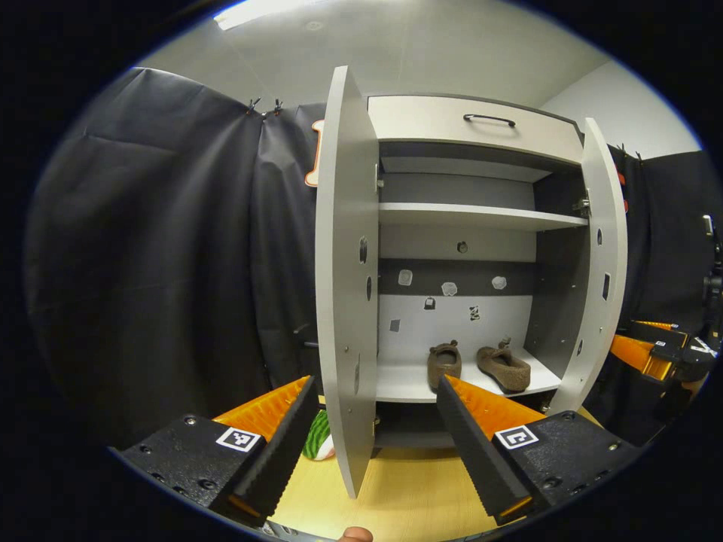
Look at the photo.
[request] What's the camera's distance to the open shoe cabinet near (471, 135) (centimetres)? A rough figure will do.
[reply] 36 centimetres, roughly.
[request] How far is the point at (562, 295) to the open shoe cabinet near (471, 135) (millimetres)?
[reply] Roughly 477 millimetres in a straight line.
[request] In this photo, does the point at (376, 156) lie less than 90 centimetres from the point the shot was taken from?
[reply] Yes
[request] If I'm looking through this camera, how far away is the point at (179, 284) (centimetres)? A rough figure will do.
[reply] About 46 centimetres.
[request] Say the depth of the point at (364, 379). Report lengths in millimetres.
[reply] It's about 316 millimetres away.
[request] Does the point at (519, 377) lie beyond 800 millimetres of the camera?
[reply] No
